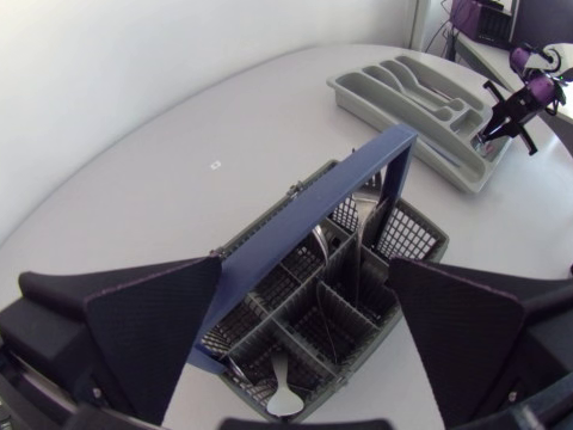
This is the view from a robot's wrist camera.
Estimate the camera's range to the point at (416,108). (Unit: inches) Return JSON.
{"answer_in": 17.3}

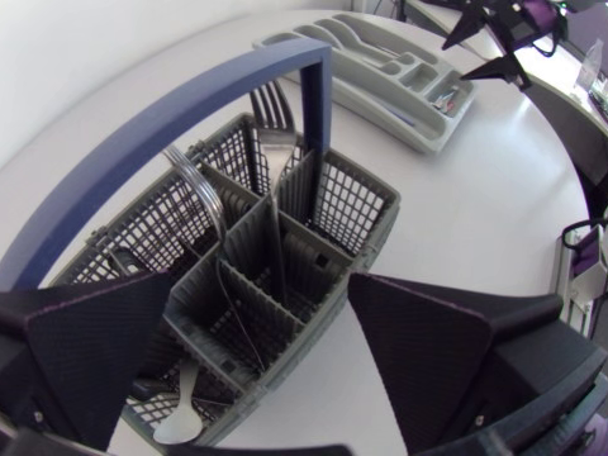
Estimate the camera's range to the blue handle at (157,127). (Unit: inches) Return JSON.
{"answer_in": 3.1}

